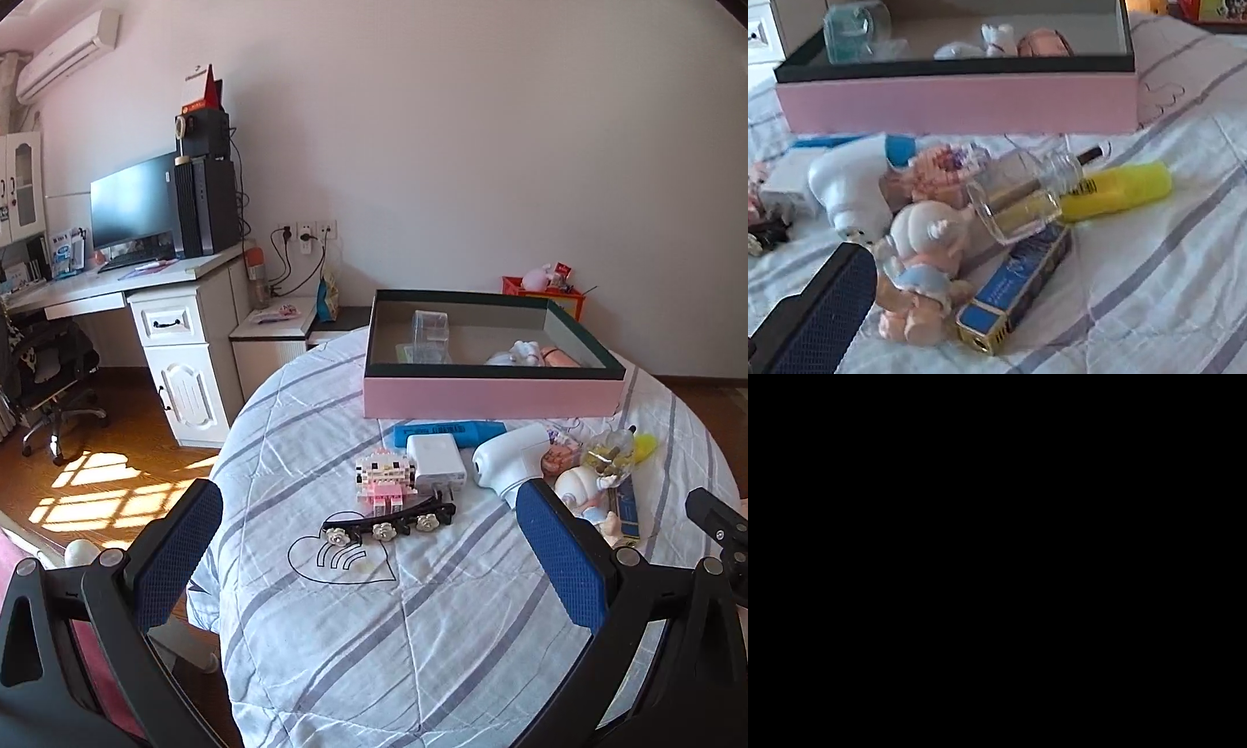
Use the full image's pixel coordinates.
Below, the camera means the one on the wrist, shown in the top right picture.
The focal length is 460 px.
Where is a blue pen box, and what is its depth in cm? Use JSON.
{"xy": [1018, 291], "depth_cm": 19.5}
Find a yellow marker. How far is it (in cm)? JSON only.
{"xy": [1122, 188], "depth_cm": 25.3}
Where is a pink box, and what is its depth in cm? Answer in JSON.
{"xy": [962, 106], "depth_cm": 31.6}
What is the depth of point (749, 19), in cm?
101.6
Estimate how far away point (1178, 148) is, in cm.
29.8
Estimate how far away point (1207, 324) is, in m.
0.18
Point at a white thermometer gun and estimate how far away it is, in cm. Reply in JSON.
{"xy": [847, 188], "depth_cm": 22.5}
